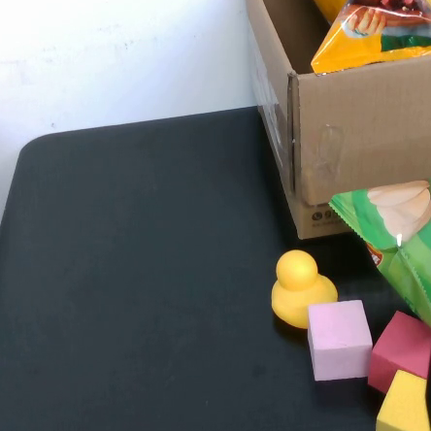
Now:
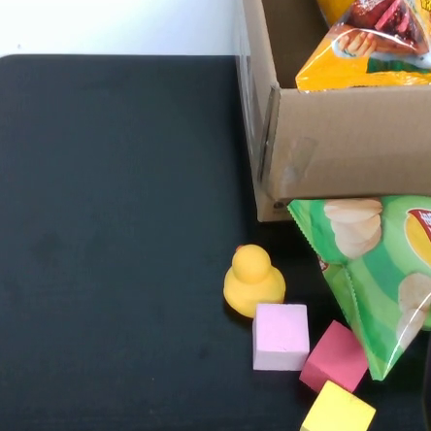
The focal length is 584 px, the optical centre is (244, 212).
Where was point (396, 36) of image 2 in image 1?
[404, 9]
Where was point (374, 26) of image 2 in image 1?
[380, 2]
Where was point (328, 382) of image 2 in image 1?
[399, 372]
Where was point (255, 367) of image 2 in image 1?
[317, 377]
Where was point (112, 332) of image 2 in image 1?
[158, 360]
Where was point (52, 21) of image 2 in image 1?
[80, 96]
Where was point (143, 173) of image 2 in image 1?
[177, 213]
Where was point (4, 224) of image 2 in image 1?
[43, 275]
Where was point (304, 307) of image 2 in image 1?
[359, 302]
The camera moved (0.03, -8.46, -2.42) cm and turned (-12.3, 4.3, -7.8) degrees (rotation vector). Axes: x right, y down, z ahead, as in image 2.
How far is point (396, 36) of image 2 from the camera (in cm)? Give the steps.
In image 1: (404, 9)
Lens distortion: small
Without the rotation = (404, 9) rotated by (12.3, -4.3, 7.8) degrees = (408, -115)
Parallax in y = -115 - 36 = -151 px
Pixels from centre = -115 - 212 = -327 px
Depth = (focal length * move down - pixels from centre * move ahead) / parallax = (584 * (-8.46) - (-327) * (-2.42)) / (-151) = (-4940.64 - 791.34) / (-151) = -5731.98 / (-151) = 38.0 cm
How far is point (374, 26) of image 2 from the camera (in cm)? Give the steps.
In image 1: (380, 2)
Lens distortion: small
Without the rotation = (380, 2) rotated by (12.3, -4.3, 7.8) degrees = (385, -128)
Parallax in y = -128 - 26 = -154 px
Pixels from centre = -128 - 212 = -340 px
Depth = (focal length * move down - pixels from centre * move ahead) / parallax = (584 * (-8.46) - (-340) * (-2.42)) / (-154) = (-4940.64 - 822.8) / (-154) = -5763.44 / (-154) = 37.4 cm
